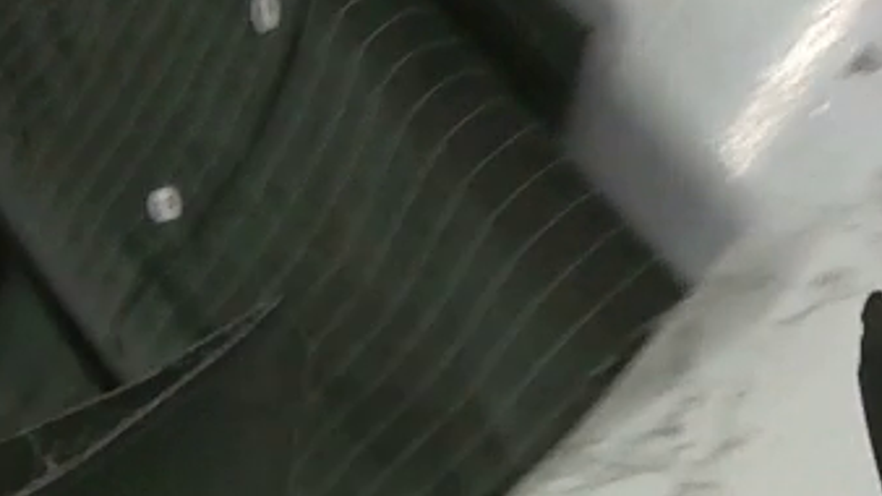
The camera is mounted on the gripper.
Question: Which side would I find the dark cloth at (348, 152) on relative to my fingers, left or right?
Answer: Left.

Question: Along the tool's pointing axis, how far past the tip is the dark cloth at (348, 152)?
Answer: 0.119 meters.

